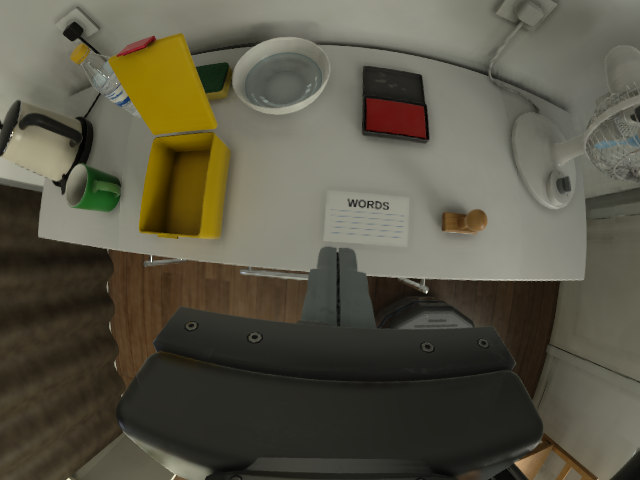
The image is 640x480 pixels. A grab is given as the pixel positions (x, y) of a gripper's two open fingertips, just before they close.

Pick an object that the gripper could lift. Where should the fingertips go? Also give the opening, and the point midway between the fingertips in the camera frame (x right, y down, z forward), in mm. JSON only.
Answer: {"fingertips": [[90, 213], [101, 166]], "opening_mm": 86, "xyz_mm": [-396, -89, 324]}

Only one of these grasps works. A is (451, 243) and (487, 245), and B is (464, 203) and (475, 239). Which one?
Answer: B

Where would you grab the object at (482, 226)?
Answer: [[466, 204], [472, 239]]

